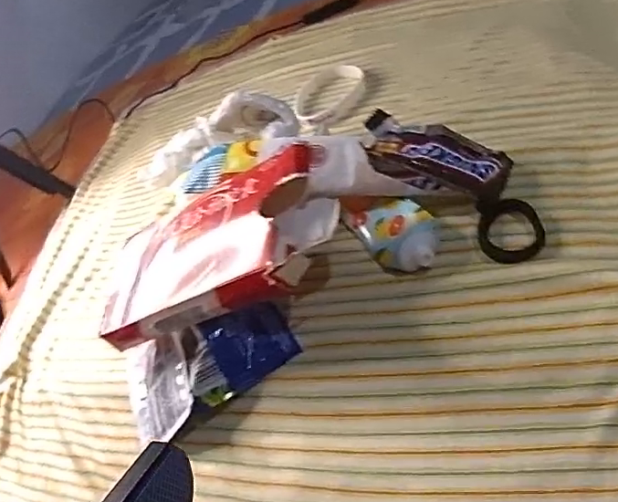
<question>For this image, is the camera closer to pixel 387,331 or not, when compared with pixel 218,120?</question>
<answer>yes</answer>
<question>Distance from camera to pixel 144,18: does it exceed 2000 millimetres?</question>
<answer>no</answer>
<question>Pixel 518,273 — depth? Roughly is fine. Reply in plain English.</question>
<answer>Close to 257 millimetres.</answer>
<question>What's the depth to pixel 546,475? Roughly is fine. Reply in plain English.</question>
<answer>Looks like 194 millimetres.</answer>
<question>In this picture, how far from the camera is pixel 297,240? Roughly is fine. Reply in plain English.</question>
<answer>274 millimetres.</answer>
